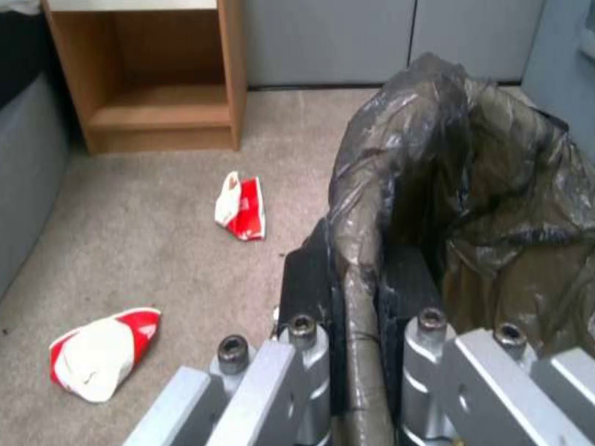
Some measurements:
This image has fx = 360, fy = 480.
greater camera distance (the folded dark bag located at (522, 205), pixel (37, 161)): pixel (37, 161)
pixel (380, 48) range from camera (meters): 1.23
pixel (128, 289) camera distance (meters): 0.69
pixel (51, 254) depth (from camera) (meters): 0.74
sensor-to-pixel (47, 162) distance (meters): 0.82
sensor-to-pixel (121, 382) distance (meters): 0.55
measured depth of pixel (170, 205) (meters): 0.85
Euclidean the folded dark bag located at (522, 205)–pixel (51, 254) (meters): 0.83
